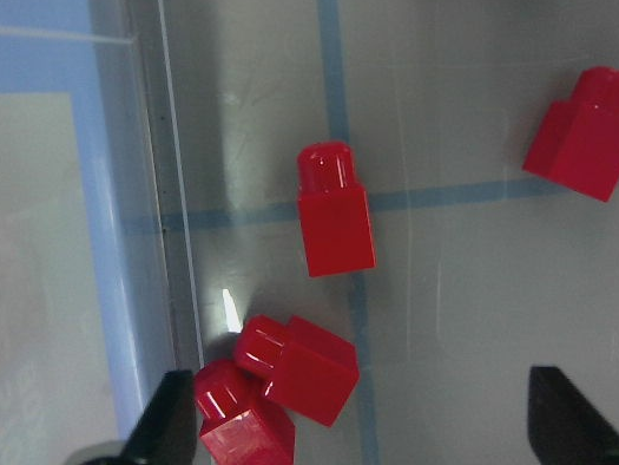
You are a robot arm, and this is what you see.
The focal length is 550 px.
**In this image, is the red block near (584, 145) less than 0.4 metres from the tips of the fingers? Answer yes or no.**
yes

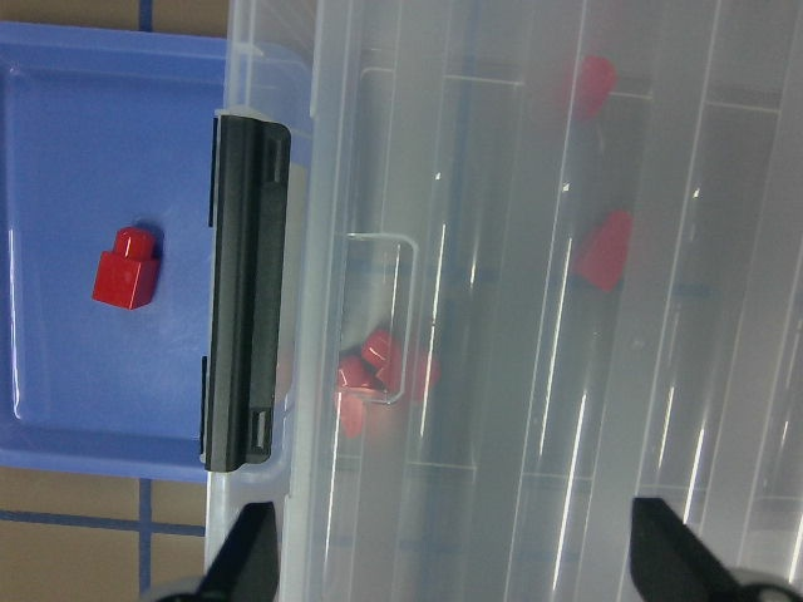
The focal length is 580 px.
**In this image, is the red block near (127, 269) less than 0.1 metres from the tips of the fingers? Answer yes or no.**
no

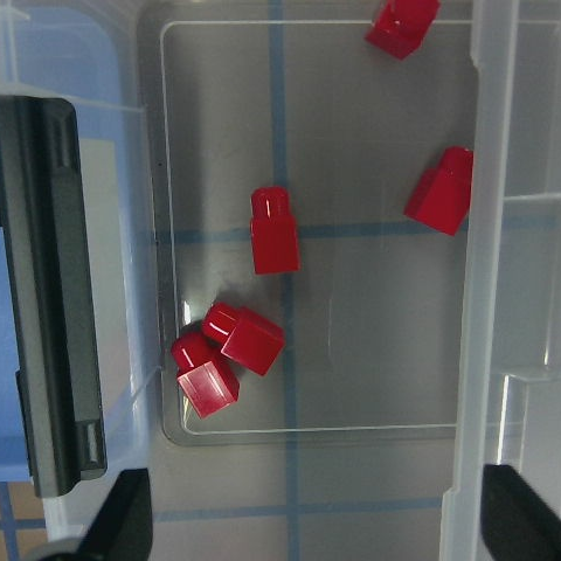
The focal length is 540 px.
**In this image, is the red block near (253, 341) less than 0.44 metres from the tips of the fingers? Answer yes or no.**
yes

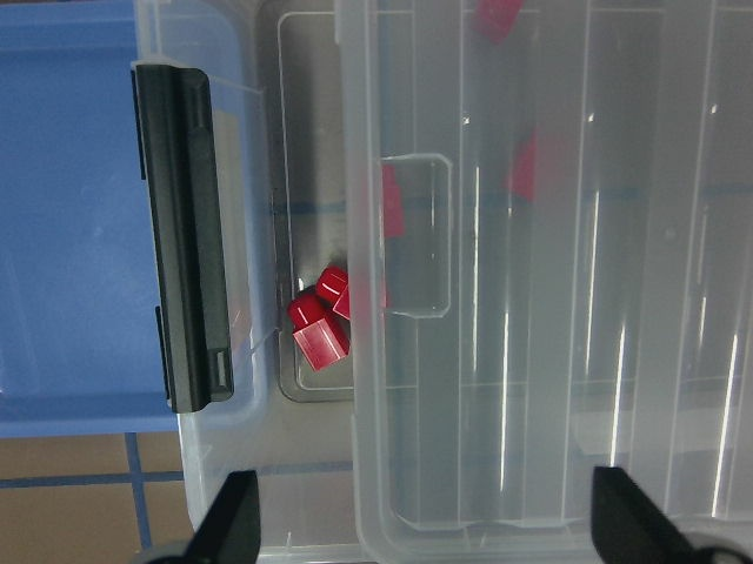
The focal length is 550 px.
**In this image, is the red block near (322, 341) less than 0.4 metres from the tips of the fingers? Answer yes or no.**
yes

